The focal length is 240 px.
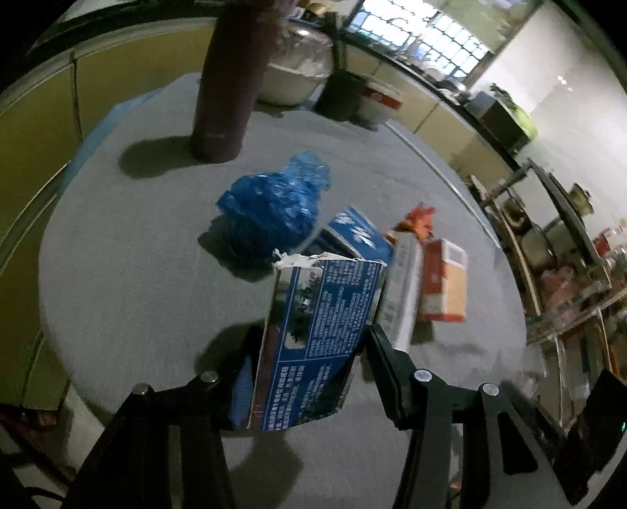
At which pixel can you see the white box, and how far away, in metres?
(404, 290), 0.188 metres

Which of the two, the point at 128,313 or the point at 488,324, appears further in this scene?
the point at 488,324

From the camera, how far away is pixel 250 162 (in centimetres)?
25.2

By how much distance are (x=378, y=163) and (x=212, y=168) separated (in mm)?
279

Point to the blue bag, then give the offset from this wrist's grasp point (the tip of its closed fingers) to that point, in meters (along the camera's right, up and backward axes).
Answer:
[270, 212], offset (-0.027, 0.072, -0.024)

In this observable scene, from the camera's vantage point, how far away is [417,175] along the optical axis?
0.433 metres

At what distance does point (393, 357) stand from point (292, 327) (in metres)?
0.041

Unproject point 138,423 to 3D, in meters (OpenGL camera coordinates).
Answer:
(-0.053, -0.047, -0.047)

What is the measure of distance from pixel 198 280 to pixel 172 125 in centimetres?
22.7

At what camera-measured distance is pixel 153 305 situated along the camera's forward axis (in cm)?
14.3

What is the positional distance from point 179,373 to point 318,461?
0.387 ft

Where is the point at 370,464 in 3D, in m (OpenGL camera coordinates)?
(0.048, -0.162, -0.145)

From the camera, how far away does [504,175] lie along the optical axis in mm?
1220

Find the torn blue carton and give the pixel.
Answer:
[318,337]

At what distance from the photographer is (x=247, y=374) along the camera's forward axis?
0.081 metres

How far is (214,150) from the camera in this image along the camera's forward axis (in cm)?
22.0

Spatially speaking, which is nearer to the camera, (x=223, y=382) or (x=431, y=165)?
(x=223, y=382)

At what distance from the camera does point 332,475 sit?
0.432ft

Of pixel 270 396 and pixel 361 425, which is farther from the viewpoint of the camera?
pixel 361 425

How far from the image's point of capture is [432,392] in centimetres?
6.3
